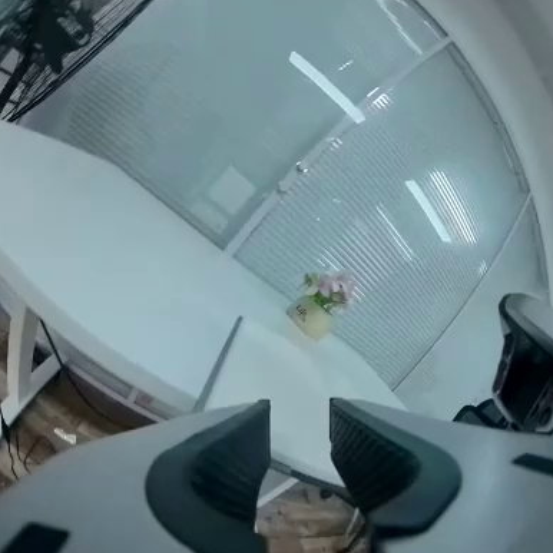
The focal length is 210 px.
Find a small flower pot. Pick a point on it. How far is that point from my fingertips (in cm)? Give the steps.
Where the fingertips would meet: at (312, 393), depth ≈ 11.0 cm
Small flower pot: at (307, 314), depth ≈ 55.1 cm
Forward = object depth − fingertip depth = 55.1 − 11.0 = 44.1 cm
Right of the fingertips ≈ 1.7 cm
Down from the fingertips ≈ -0.1 cm
Straight-line distance = √(forward² + right² + down²) = √(44.1² + 1.7² + (-0.1)²) = 44.1 cm
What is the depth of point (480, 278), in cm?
102.2
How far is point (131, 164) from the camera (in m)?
0.536
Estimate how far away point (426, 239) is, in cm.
87.0
